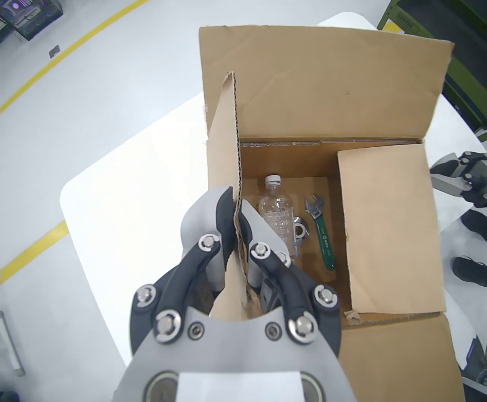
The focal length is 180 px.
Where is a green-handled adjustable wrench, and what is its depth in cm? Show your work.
Pixel: (315, 209)
Edge pixels: (313, 194), (326, 268)
Size in pixels = √((326 − 313)² + (268 − 194)²) = 75 px
Actual size ≈ 14.3 cm
Depth = focal length × actual size ÷ size in pixels = 180 × 14.3 ÷ 75 = 34.3 cm
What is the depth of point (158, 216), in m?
0.444
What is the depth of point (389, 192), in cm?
24.7
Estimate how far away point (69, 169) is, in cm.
122.0
